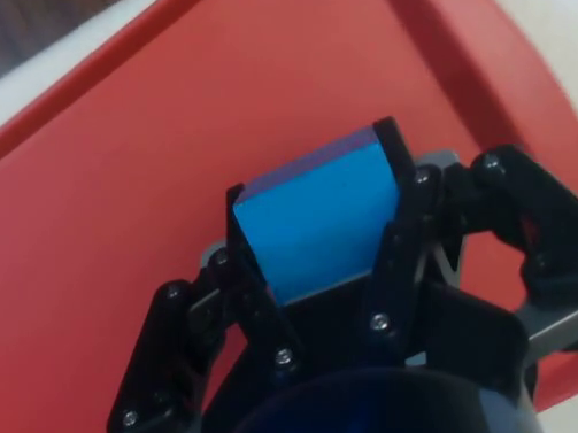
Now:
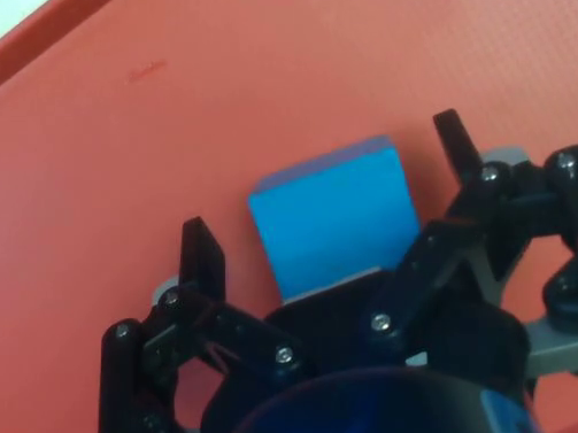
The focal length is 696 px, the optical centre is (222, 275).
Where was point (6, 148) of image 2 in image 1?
out of view
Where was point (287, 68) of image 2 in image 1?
[216, 149]
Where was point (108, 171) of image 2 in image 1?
[81, 228]
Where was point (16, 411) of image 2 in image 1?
[20, 412]
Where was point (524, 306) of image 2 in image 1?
hidden
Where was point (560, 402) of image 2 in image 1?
hidden
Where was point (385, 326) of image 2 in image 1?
moved
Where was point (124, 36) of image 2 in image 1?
[87, 125]
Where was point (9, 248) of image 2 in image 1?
[7, 288]
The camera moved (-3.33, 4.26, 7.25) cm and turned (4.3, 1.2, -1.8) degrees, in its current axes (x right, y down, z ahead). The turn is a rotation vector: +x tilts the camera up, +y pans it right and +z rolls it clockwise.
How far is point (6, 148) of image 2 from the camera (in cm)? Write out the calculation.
Same point in image 1: out of view, so can't triangulate
Depth ≈ 28.8 cm
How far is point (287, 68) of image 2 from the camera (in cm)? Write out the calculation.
Same point in image 1: (216, 149)
Lens distortion: small
Corrected for the turn = (216, 149) rotated by (-4.3, -1.2, 1.8) degrees = (205, 202)
Parallax in y = 202 − 68 = 134 px
Pixels from centre = 202 − 275 = -73 px
Depth = (focal length × move down − pixels from centre × move ahead) ÷ parallax = (696 × 4.26 − (-73) × 7.25) ÷ 134 = (2964.96 − (-529.25)) ÷ 134 = 3494.21 ÷ 134 = 26.1 cm
